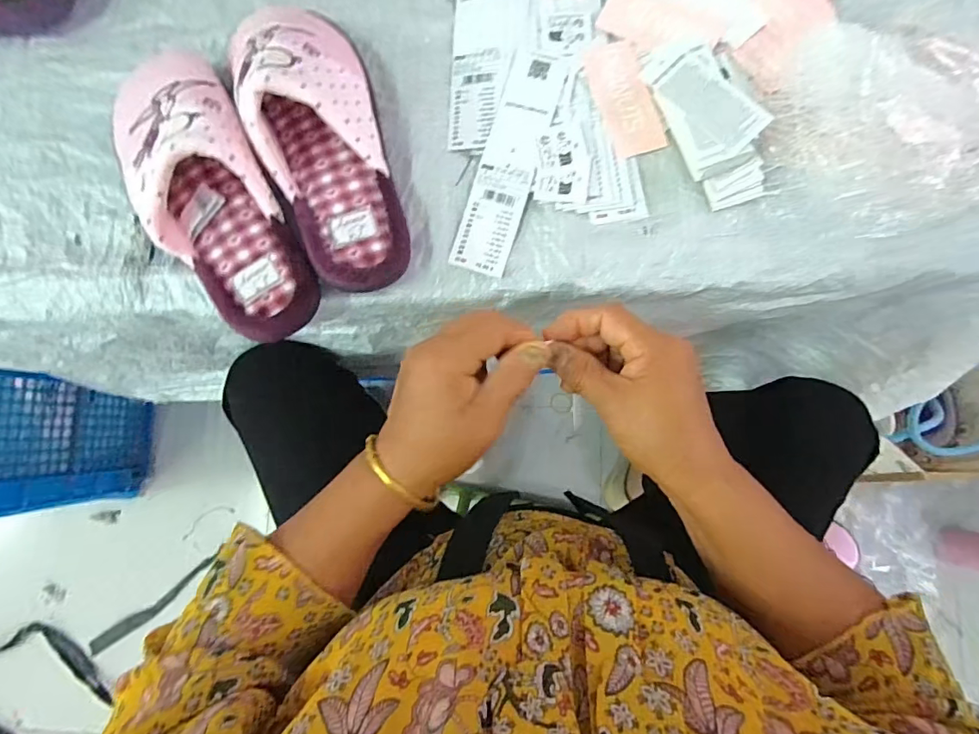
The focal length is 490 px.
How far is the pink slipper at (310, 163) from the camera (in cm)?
36.1
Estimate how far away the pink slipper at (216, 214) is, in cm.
36.4
